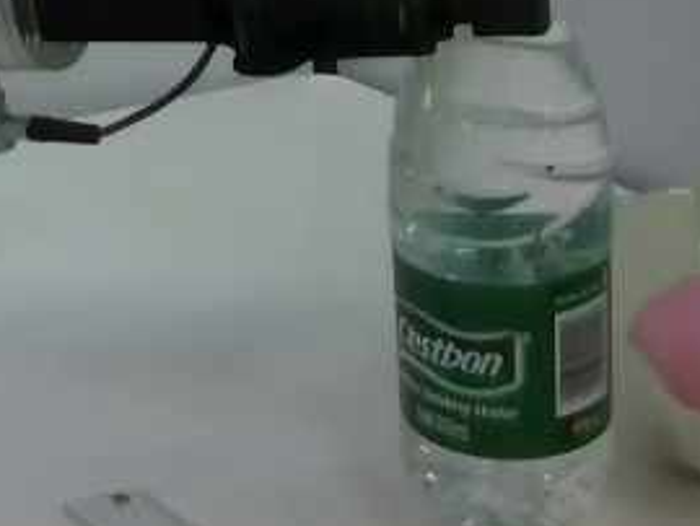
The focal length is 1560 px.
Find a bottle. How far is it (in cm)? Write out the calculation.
Position in the image: (504, 205)
Opposite edges: (396, 272), (610, 263)
Apparent size = sqrt((610 - 396)^2 + (272 - 263)^2) = 214 px
Actual size: about 5.8 cm
Distance = focal length * actual size / apparent size = 1560 * 5.8 / 214 = 42.3 cm
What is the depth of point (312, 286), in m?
0.694
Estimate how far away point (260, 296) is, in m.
0.685
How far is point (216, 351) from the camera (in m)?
0.635
